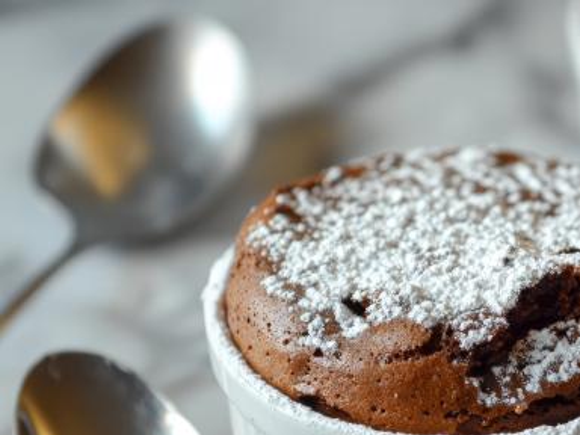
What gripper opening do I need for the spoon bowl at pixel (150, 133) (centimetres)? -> 4.1 cm
